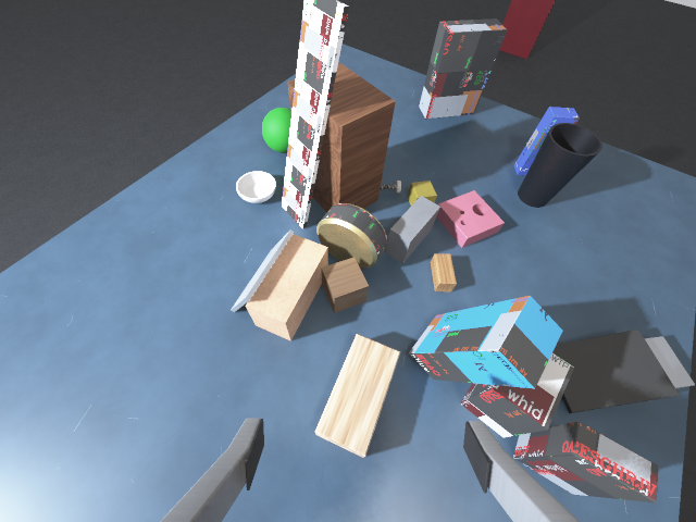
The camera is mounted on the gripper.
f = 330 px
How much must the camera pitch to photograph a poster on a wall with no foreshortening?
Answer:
58 degrees
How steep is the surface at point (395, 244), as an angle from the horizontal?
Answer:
90 degrees
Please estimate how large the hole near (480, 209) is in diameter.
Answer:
0.02 metres
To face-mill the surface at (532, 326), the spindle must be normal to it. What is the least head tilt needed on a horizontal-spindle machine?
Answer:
67 degrees
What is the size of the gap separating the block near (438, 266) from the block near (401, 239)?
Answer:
0.03 metres
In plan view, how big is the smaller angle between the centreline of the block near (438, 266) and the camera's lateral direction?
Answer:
90 degrees
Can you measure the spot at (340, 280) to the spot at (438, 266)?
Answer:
0.13 metres
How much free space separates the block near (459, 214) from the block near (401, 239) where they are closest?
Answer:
0.02 metres
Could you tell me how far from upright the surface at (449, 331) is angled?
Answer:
23 degrees
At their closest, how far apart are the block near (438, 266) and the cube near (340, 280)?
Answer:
0.09 metres
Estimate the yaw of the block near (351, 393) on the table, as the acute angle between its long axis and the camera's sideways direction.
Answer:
67 degrees
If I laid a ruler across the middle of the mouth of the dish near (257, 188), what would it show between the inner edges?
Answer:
0.05 metres
